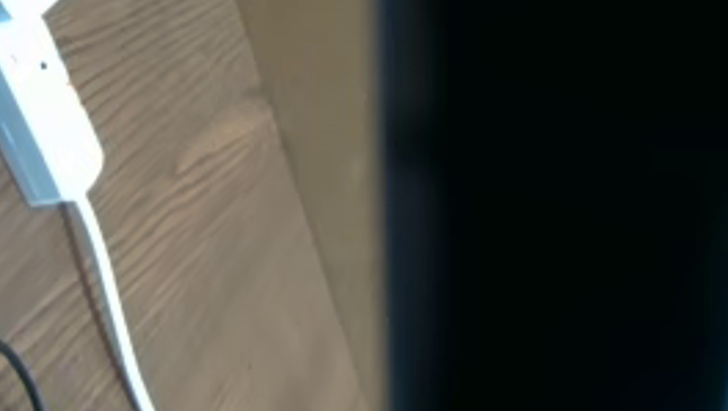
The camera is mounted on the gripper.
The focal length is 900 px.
The extra depth of the cardboard wall at <282, 45> over the point at <84, 155> is 390 millimeters.
The extra depth of the point at <351, 108> over the point at <177, 183> is 240 millimeters.
The point at <4, 70> sits 501 millimeters from the camera.
From the lens, the point at <271, 224> is about 890 millimeters away.
By my estimate, the point at <351, 235> is 1012 millimeters from the camera.
The range from the camera to the point at <84, 357> is 553 millimeters.
